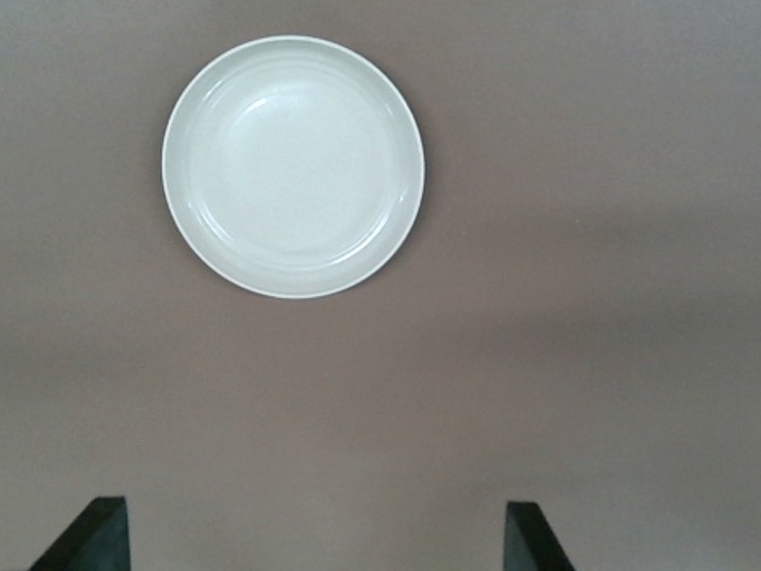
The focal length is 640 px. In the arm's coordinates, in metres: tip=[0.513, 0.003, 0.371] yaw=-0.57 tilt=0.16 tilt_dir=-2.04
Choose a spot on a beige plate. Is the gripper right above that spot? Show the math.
Beige plate: at (293, 166)
Where the gripper would land: (338, 230)
Offset right in the picture ≈ -0.034 m
Offset up in the picture ≈ 0.052 m
Picture right, in the arm's axes = (cos(yaw), sin(yaw)) = (cos(-0.57), sin(-0.57)) = (0.842, -0.540)
Picture up, in the arm's axes = (-sin(yaw), cos(yaw)) = (0.540, 0.842)
Move = offset right × picture right + offset up × picture up = -0.034 × (0.842, -0.540) + 0.052 × (0.540, 0.842) = (-0.001, 0.062) m
Target = tip + move = (0.513, 0.003) + (-0.001, 0.062) = (0.512, 0.065) m
Length of the move = √((-0.001)² + 0.062²) = 0.062 m
Lined up (within 0.02 m)? 0.062 ≥ 0.02, so no
